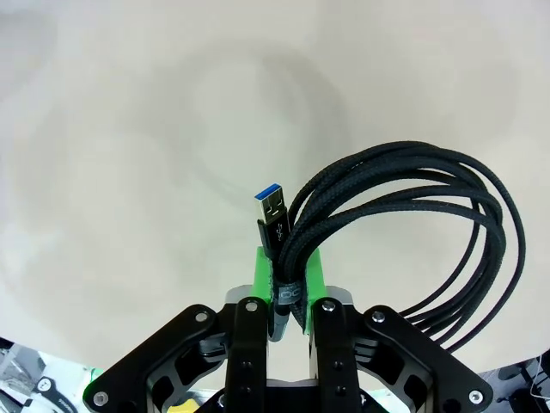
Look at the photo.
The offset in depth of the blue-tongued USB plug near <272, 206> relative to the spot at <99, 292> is -7.5 inches.
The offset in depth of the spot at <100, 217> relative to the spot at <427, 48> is 2.9 inches.
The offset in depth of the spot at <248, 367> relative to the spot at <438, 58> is -4.9 inches.
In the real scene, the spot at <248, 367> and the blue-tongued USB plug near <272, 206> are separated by 2.7 inches, point to point.
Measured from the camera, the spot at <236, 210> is 10.6 inches away.
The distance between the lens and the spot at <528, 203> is 9.8 inches.
